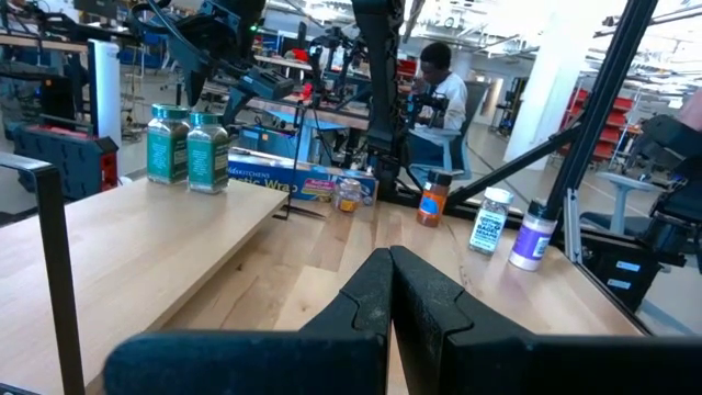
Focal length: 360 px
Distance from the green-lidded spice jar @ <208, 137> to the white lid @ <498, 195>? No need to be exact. About 18 in
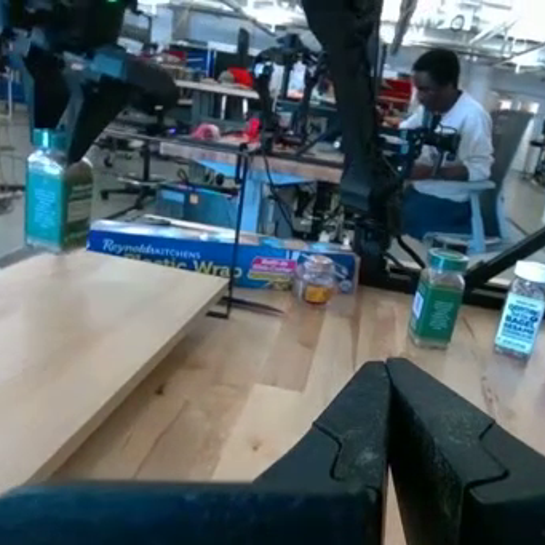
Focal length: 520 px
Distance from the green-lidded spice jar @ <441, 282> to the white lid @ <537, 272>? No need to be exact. About 4 in
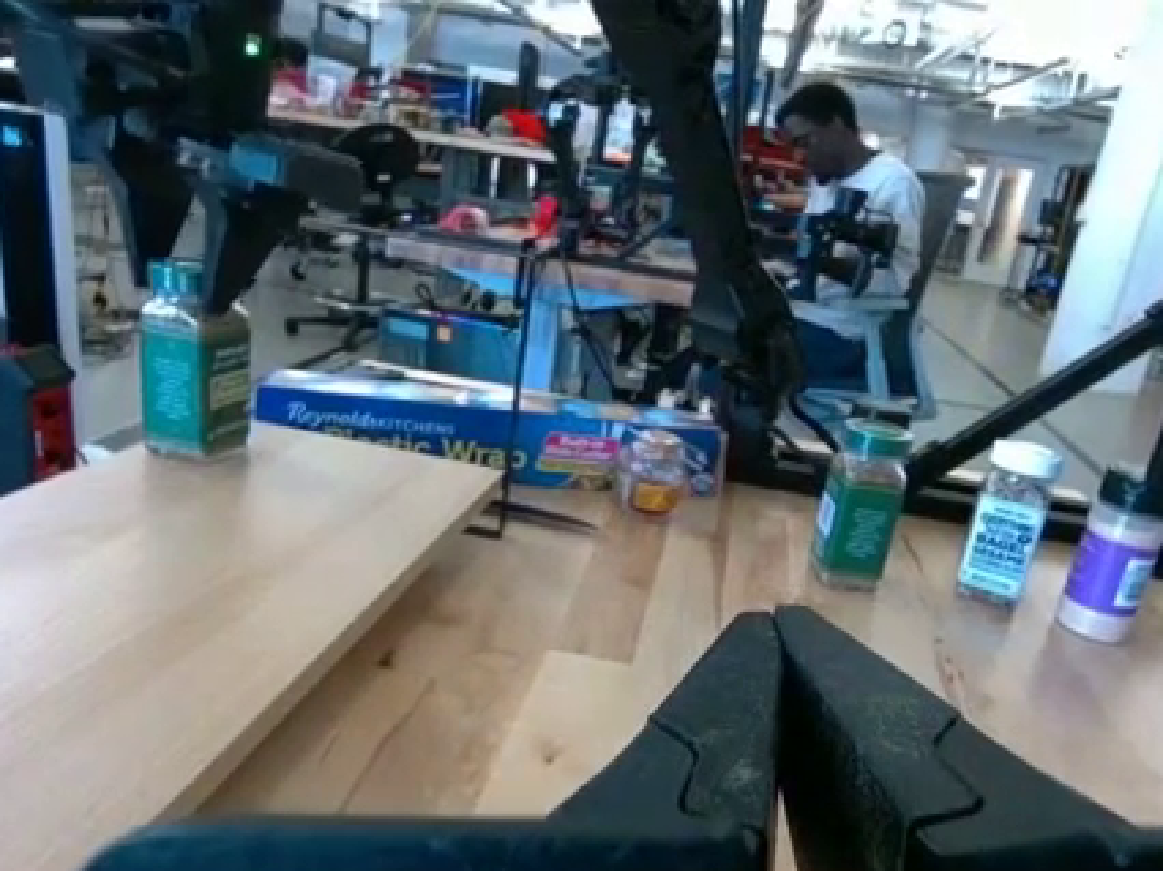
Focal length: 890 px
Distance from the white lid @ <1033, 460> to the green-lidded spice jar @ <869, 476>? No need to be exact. About 4 in
